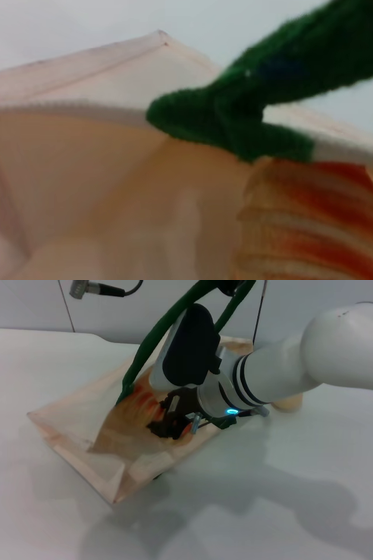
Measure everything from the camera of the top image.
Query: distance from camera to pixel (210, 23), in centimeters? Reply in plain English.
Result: The range from the camera to pixel (210, 23) is 41.5cm.
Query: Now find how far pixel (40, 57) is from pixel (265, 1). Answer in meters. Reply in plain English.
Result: Taking depth into account, pixel (265, 1) and pixel (40, 57) are 0.227m apart.
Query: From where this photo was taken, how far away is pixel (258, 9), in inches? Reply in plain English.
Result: Looking through the camera, pixel (258, 9) is about 17.4in away.
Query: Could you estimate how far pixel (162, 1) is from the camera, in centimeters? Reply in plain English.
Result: The camera sees pixel (162, 1) at a depth of 42.3cm.
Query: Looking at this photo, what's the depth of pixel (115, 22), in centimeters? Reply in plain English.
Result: From the viewpoint of this photo, pixel (115, 22) is 39.4cm away.
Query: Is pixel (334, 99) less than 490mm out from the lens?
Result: yes
